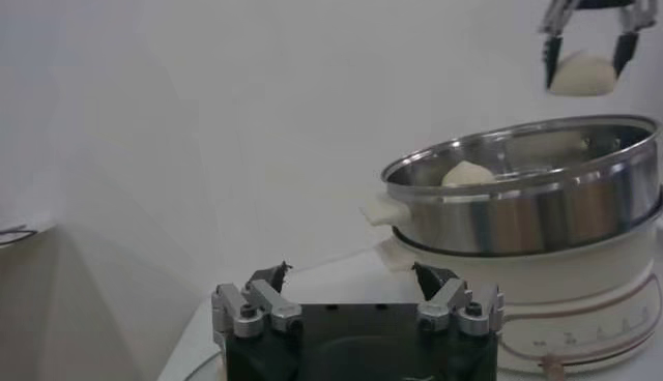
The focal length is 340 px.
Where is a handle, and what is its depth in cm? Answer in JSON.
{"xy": [383, 209], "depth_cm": 36.5}
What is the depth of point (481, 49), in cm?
69.1
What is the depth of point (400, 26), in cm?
66.8
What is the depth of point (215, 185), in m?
0.700
